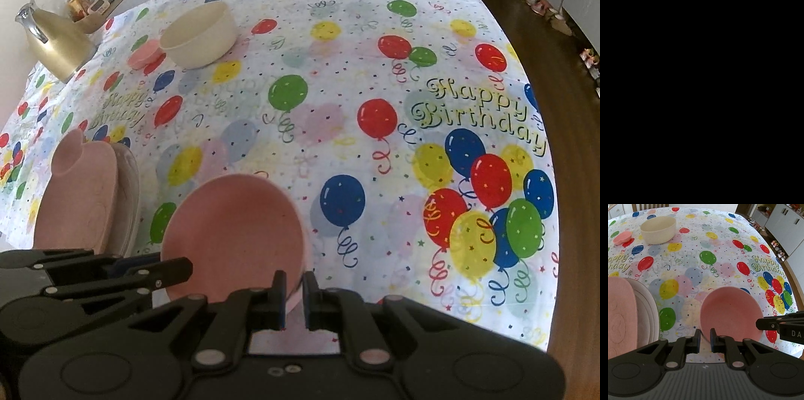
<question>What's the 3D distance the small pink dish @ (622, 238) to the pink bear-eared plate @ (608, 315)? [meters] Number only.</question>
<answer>0.285</answer>
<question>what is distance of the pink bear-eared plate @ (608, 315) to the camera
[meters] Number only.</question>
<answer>0.161</answer>
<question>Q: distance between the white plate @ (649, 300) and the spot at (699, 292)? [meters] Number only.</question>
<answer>0.107</answer>
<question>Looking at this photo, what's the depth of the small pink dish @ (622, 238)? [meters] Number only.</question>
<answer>0.263</answer>
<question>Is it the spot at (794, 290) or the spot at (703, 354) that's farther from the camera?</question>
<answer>spot at (794, 290)</answer>
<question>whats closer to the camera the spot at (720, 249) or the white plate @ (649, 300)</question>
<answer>white plate @ (649, 300)</answer>
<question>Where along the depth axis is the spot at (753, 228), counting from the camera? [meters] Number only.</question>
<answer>0.448</answer>
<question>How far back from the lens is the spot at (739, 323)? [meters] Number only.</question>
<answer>0.196</answer>
